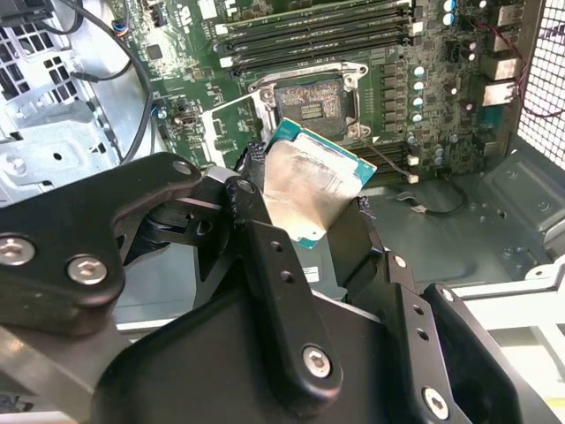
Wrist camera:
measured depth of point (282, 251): 8.7 cm
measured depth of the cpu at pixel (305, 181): 14.4 cm
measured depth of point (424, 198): 33.4 cm
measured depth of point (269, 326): 6.6 cm
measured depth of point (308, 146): 13.6 cm
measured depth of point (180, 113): 31.6 cm
